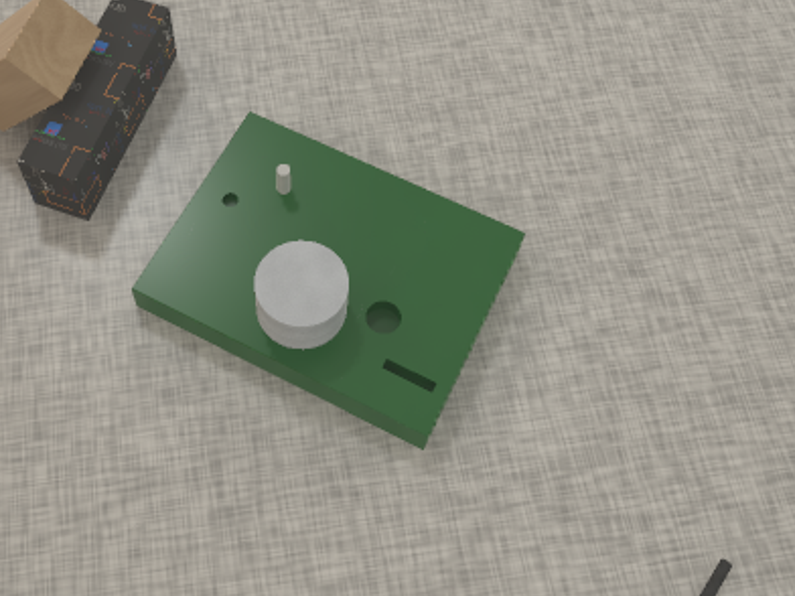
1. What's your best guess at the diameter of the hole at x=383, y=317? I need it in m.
0.017
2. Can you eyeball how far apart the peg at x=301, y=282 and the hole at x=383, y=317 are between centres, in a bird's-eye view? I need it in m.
0.040
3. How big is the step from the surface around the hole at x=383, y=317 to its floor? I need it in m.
0.009
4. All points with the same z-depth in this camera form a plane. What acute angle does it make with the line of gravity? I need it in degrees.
65
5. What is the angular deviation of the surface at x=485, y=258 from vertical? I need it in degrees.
90
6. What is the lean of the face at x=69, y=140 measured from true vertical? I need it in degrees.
90
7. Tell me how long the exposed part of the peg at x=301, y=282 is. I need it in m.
0.027
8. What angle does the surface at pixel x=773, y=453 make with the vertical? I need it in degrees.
90
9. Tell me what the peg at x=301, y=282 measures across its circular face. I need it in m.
0.044
